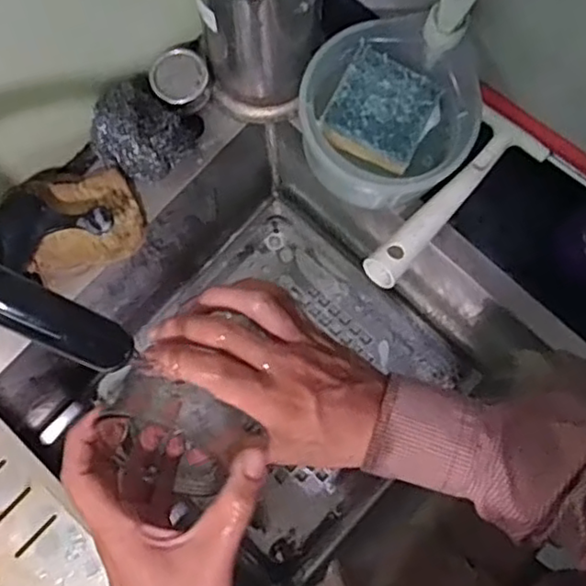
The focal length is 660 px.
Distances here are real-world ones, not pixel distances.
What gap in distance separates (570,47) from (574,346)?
24.3cm

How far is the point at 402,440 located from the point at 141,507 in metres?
0.174

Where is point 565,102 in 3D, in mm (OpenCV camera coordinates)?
(207, -145, 506)

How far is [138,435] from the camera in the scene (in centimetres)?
43.9

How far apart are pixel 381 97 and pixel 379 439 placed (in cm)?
26.8

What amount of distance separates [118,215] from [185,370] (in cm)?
24.3

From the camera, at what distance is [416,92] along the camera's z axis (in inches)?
20.42

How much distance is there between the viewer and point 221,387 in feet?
1.219

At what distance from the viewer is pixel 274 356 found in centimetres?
38.9

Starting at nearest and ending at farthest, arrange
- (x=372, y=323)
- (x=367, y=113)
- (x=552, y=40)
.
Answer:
(x=552, y=40), (x=367, y=113), (x=372, y=323)

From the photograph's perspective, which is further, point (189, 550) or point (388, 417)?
point (388, 417)

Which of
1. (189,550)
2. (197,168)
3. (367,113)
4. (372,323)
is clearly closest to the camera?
(189,550)

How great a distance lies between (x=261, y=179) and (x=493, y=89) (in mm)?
271

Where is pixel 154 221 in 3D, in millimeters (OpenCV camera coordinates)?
(-125, -64, 595)

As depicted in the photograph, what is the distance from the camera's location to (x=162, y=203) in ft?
1.905

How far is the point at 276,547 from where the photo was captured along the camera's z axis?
0.729 m

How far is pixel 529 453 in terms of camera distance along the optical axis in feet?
1.301

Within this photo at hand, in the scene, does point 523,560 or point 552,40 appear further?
point 523,560

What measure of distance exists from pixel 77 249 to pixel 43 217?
4.8cm

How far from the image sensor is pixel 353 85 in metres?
0.520

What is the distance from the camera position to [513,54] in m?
0.507

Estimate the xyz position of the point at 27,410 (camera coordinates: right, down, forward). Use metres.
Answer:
(-0.233, 0.103, 0.576)

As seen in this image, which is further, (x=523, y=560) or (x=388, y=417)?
(x=523, y=560)
